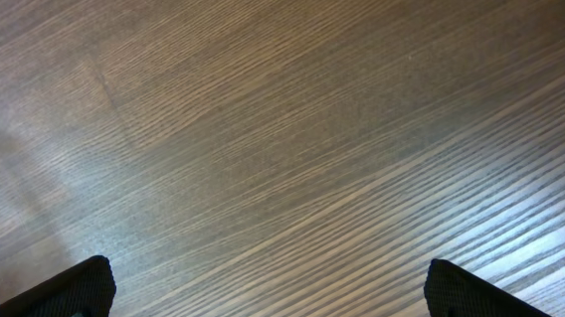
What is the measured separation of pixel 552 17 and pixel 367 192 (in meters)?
0.208

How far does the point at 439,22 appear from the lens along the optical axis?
0.890ft

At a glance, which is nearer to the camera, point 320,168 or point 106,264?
point 106,264

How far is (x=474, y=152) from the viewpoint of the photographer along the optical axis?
27.3cm

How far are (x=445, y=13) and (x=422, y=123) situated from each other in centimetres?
9.4

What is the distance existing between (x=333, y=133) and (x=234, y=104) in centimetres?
8.8

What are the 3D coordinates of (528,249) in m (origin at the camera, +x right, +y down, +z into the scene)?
(0.205, 0.076, 0.274)

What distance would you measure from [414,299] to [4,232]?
369 millimetres

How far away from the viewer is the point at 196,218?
279 millimetres

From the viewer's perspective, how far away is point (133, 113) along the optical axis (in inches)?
10.93

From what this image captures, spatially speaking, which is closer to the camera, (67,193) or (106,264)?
(106,264)

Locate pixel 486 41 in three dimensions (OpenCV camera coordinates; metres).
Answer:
(0.169, -0.097, 0.271)

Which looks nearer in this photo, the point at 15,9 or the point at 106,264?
the point at 106,264

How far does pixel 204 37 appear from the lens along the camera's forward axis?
27.5cm

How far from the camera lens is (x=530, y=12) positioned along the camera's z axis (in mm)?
270

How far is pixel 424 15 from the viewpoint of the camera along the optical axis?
10.68 inches

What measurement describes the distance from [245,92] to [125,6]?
0.131 m

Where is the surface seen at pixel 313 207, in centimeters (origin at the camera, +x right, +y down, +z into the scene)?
(2.6, 4.1, 27.7)

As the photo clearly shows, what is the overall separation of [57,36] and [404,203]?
13.29 inches

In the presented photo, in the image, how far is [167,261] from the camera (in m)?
0.280

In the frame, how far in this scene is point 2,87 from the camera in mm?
280
